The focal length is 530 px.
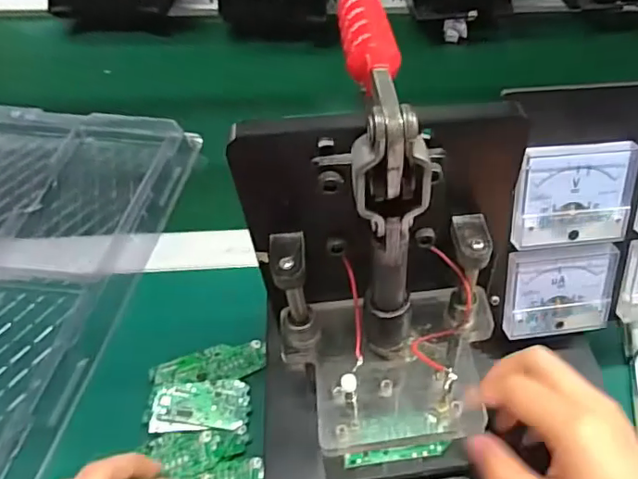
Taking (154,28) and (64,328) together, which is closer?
(64,328)

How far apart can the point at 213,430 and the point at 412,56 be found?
1.865 ft

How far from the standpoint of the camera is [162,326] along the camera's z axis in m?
0.558

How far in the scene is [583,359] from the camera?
33.5cm

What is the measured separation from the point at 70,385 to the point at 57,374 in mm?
13

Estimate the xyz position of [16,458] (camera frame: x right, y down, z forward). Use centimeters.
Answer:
(-18.4, 13.6, 37.1)

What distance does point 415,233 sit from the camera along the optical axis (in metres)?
0.247

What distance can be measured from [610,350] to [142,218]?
1.337 feet

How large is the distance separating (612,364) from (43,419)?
407 mm

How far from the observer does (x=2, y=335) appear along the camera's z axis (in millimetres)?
451

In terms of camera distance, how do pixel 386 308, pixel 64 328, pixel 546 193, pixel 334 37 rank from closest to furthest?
pixel 386 308, pixel 546 193, pixel 64 328, pixel 334 37

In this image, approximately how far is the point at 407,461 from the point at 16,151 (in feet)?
1.627

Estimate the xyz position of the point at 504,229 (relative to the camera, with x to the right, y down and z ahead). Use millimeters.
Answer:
(107, -6, 292)

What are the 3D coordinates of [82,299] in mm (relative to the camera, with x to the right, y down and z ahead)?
(-174, 45, 442)

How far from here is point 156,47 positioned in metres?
0.761

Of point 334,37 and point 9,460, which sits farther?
point 334,37

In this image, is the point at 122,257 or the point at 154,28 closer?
the point at 122,257

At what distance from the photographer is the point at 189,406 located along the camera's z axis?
1.247ft

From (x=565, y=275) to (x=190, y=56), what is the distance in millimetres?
625

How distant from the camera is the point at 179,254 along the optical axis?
0.507 m

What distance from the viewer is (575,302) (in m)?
0.308

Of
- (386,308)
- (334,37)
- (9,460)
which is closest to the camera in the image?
(386,308)

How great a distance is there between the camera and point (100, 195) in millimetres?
540
